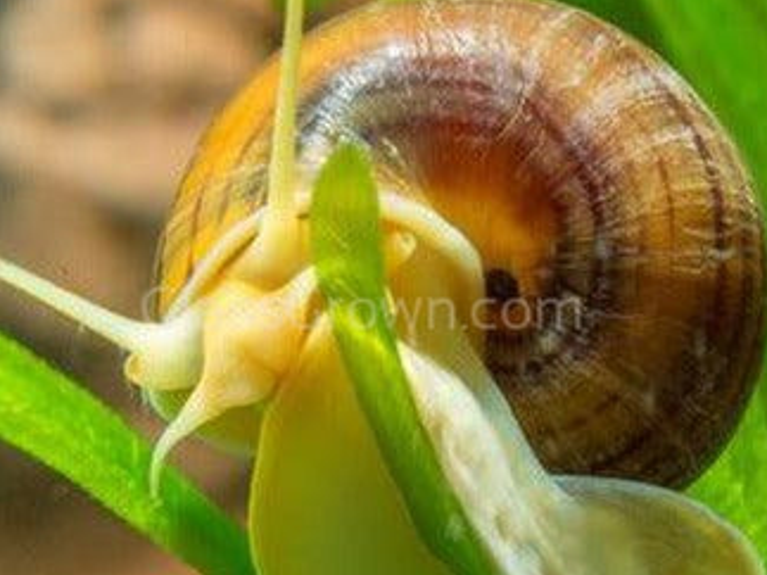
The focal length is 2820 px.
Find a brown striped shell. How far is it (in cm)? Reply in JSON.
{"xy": [537, 212], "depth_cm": 17.7}
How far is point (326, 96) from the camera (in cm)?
17.8
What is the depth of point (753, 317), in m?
0.181
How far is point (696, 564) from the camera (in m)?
0.175
